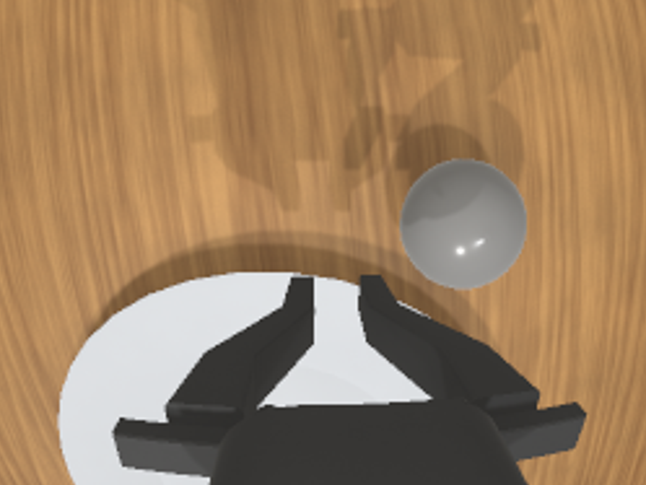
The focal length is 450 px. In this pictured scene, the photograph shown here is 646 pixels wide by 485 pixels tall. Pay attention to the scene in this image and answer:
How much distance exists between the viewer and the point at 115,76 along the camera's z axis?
0.659 ft

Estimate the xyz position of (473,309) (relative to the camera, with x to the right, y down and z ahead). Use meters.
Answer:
(0.080, 0.037, 0.233)

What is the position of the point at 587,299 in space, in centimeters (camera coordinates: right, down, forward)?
(15.5, 3.7, 23.5)

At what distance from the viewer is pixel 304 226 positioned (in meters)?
0.221

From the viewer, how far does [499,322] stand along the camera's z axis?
0.236 metres

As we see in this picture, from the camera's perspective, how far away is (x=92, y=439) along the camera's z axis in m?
0.233

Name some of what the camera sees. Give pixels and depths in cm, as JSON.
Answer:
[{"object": "ball", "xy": [463, 224], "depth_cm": 16.6}]

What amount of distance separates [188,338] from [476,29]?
0.213 m

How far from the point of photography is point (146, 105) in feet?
0.672

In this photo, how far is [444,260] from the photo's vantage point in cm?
17.3

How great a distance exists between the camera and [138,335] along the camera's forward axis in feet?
0.707

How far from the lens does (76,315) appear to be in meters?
0.230
